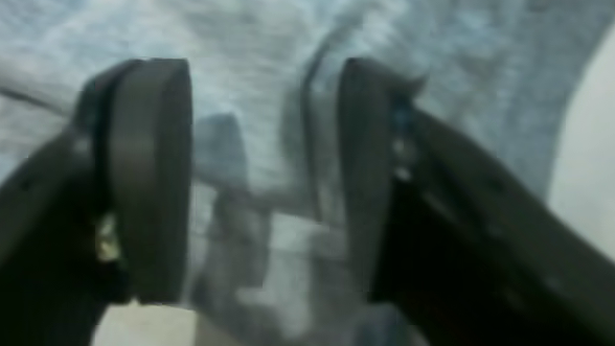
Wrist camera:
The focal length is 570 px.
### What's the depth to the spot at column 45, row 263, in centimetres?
7.4

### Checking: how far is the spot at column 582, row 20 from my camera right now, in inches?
6.5

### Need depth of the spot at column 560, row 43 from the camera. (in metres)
0.164

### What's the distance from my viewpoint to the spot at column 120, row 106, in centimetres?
8.7

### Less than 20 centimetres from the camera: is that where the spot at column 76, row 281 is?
yes

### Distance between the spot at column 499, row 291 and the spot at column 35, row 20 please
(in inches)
6.2

